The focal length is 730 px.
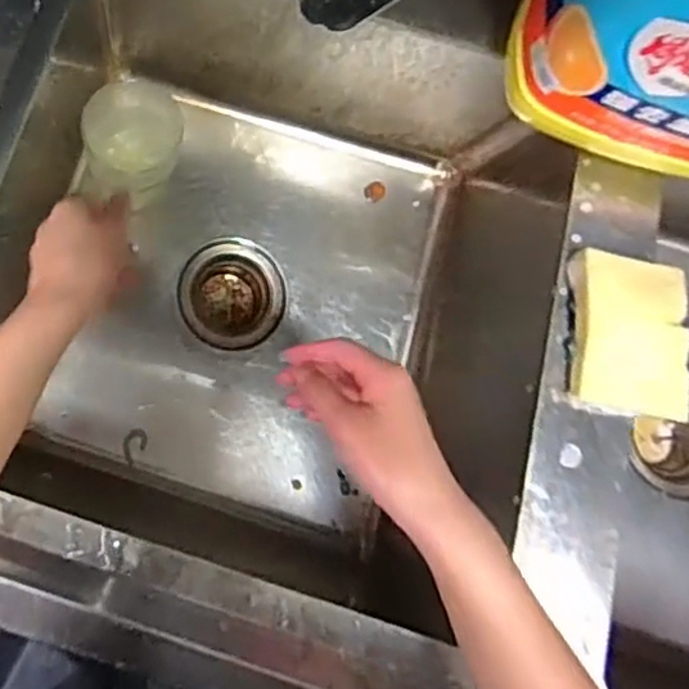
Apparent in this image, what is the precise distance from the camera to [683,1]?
0.409 meters

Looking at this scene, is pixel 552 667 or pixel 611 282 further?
pixel 611 282

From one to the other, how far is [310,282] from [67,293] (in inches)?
15.86

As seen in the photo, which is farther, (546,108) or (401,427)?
(546,108)

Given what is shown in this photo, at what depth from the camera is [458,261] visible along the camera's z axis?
80.9 centimetres

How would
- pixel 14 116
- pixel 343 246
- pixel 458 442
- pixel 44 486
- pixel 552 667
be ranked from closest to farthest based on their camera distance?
pixel 552 667
pixel 14 116
pixel 44 486
pixel 458 442
pixel 343 246

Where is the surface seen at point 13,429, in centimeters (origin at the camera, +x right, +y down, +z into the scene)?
(-18.9, 4.9, 40.4)

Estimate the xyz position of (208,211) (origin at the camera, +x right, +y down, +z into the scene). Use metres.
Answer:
(-0.152, -0.148, 0.793)

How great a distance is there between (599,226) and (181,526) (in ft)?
1.447

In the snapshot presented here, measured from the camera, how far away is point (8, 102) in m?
0.489

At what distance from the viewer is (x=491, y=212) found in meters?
0.787

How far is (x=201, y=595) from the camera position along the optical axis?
0.507 metres

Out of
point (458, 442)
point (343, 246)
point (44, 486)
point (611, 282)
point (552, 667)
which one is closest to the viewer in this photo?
point (552, 667)

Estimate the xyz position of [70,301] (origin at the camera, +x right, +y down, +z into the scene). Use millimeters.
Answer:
(-166, -25, 423)

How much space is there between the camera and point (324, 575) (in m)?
0.758

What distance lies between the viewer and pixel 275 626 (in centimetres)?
51.4

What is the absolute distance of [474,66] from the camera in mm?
620

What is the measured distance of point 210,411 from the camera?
0.782 metres

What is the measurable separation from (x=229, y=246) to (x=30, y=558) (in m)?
0.395

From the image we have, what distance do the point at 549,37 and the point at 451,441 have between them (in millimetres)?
372

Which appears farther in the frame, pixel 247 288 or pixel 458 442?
pixel 247 288

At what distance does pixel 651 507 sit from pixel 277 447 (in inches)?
14.92

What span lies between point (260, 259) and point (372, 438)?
1.241 feet
